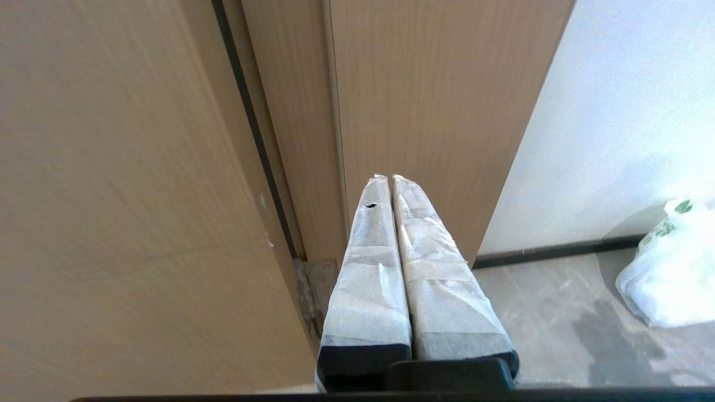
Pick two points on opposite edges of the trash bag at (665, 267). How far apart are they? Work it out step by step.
True size ~ 25.0 cm
Opposite edges: (665, 206), (665, 327)
Size in the image = 327 - 206 = 121 px
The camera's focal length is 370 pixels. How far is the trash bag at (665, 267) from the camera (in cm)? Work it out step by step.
Distance = focal length * true size / size in the image = 370 * 25.0 / 121 = 76.4 cm
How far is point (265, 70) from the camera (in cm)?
30.8
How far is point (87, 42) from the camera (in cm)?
20.4
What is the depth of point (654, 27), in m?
0.482
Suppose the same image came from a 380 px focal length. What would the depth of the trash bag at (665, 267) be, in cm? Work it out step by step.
Distance = focal length * true size / size in the image = 380 * 25.0 / 121 = 78.5 cm
